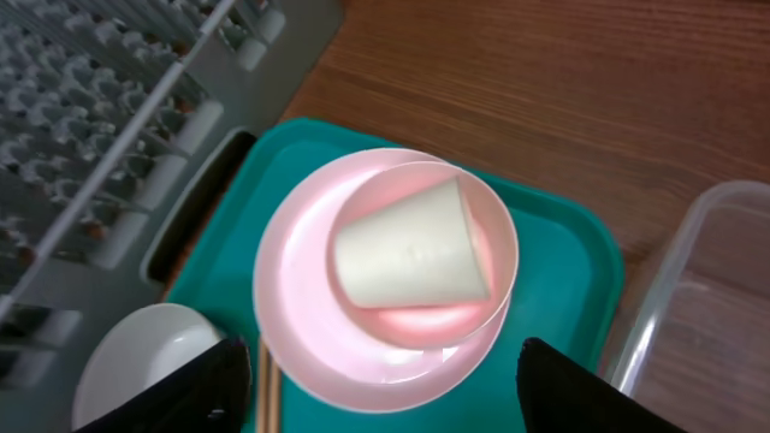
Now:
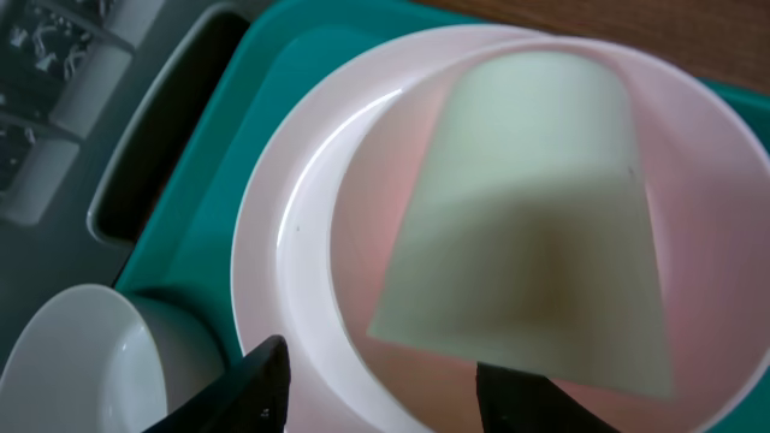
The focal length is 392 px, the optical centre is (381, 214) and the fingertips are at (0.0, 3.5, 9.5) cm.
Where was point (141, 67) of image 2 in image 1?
[191, 167]
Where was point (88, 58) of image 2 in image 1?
[160, 163]
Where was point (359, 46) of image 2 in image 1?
[327, 156]
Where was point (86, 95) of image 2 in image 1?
[156, 185]
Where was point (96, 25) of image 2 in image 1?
[170, 144]
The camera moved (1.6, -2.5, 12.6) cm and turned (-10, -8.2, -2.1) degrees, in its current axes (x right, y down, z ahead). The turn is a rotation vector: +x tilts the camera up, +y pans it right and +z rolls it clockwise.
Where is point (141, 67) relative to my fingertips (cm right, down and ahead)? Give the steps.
In image 1: (191, 167)
Lens distortion: small
Corrected for the turn = (191, 167) rotated by (10, 8.2, 2.1) degrees = (254, 94)
Disparity in x = 254 - 141 = 113 px
Pixels from centre = 254 - 381 = -127 px
Depth = (focal length * move right - pixels from centre * move ahead) / disparity = (392 * 1.6 - (-127) * 12.6) / 113 = (627.2 - (-1600.2)) / 113 = 2227.4 / 113 = 19.7 cm
Right of the camera ≈ -12.2 cm
Down from the camera ≈ -7.5 cm
Offset = (right, down, depth) - fingertips = (-12.2, -7.5, 19.7) - (0.0, 3.5, 9.5) = (-12.2, -11.0, 10.2) cm
Would the fingertips close on that exact spot? no
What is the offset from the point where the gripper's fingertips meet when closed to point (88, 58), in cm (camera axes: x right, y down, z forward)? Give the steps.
In image 1: (160, 163)
Lens distortion: small
Corrected for the turn = (160, 163) rotated by (10, 8.2, 2.1) degrees = (225, 90)
Disparity in x = 225 - 88 = 137 px
Pixels from centre = 225 - 381 = -156 px
Depth = (focal length * move right - pixels from centre * move ahead) / disparity = (392 * 1.6 - (-156) * 12.6) / 137 = (627.2 - (-1965.6)) / 137 = 2592.8 / 137 = 18.9 cm
Right of the camera ≈ -14.3 cm
Down from the camera ≈ -7.7 cm
Offset = (right, down, depth) - fingertips = (-14.3, -7.7, 18.9) - (0.0, 3.5, 9.5) = (-14.3, -11.2, 9.4) cm
Would the fingertips close on that exact spot? no
